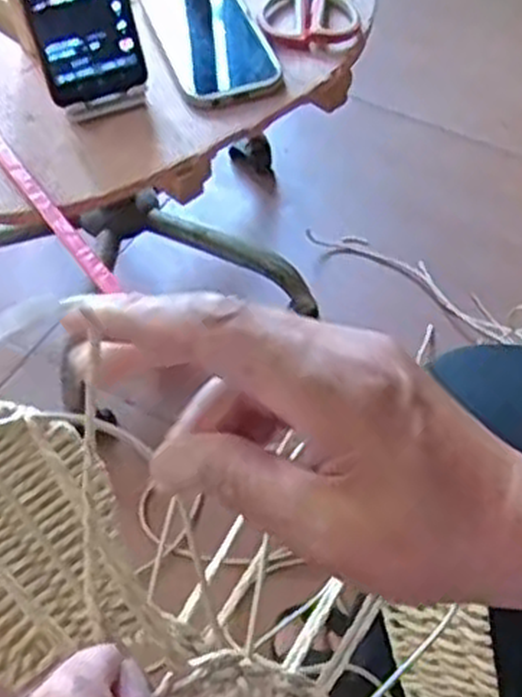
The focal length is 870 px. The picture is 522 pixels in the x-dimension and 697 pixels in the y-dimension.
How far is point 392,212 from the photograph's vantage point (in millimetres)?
1125

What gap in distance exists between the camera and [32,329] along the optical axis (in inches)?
42.61

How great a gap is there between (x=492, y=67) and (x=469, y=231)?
0.941 feet

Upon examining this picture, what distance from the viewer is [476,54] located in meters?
1.240

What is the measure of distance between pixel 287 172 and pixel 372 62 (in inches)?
10.21

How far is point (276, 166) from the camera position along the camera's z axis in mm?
1190

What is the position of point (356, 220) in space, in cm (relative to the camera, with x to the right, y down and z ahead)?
(12.5, -16.7, 113.5)

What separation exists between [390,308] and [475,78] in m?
0.409

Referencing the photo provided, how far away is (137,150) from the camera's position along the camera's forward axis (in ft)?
2.188

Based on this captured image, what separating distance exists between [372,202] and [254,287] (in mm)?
226

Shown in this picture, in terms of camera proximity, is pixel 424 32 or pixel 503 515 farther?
pixel 424 32

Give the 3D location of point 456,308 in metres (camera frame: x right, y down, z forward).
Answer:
(0.237, -0.049, 1.048)

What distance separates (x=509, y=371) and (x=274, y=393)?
24.1 cm

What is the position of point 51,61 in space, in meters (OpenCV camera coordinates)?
(-0.152, -0.208, 0.644)

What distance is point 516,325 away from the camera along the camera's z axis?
99.1cm

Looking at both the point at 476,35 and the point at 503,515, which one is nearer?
the point at 503,515

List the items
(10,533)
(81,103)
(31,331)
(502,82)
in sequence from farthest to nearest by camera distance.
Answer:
(502,82), (31,331), (81,103), (10,533)

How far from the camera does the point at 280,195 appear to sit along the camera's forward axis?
1180 mm

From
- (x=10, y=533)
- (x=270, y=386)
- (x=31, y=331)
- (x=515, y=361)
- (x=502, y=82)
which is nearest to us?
(x=270, y=386)

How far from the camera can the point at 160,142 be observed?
668 millimetres

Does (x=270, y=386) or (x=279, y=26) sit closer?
(x=270, y=386)

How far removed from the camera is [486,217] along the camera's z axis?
1.113m

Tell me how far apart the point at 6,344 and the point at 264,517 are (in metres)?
0.845
